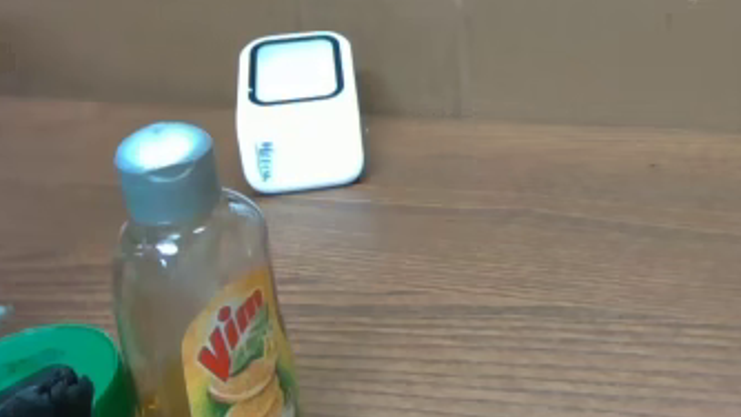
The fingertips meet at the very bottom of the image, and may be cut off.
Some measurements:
### How should I move, left or right, to get my gripper in line with the label at column 238, row 364?
left

### How should I move, left or right, to get my gripper in line with the yellow bottle?
left

### how far do I still have to push forward to be even with the label at column 238, row 364
131 mm

### How far away does the yellow bottle sit from the point where this was shot?
248 mm

